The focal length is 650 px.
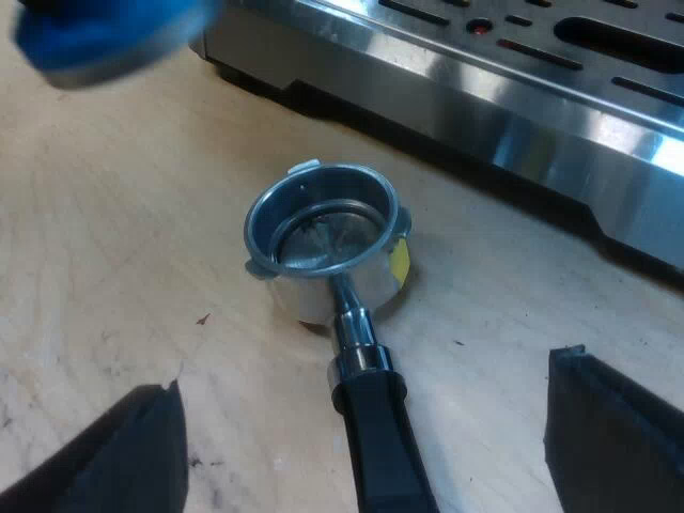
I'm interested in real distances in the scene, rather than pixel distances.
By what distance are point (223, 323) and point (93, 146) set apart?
0.14 metres

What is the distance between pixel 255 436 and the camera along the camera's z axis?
0.23 metres

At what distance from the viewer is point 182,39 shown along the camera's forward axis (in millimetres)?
149

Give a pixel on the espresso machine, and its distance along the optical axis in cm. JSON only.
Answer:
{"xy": [501, 102], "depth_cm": 25.1}

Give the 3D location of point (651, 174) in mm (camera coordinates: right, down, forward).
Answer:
(102, -32, 224)

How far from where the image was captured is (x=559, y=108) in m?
0.24

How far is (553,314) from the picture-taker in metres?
0.25

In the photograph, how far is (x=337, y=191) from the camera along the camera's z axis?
265 mm

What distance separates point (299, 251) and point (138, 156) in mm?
127

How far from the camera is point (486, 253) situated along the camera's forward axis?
27.2 cm

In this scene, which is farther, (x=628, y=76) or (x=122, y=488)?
(x=628, y=76)

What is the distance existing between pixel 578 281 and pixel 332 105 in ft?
0.52

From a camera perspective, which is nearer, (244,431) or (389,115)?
(244,431)

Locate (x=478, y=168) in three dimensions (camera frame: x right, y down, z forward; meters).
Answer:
(0.058, -0.046, 0.301)

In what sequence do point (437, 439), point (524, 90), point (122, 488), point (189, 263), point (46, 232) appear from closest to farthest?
1. point (122, 488)
2. point (437, 439)
3. point (524, 90)
4. point (189, 263)
5. point (46, 232)

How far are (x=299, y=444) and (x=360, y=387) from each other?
0.119ft

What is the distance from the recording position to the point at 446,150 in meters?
0.28

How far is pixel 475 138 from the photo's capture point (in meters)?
0.27
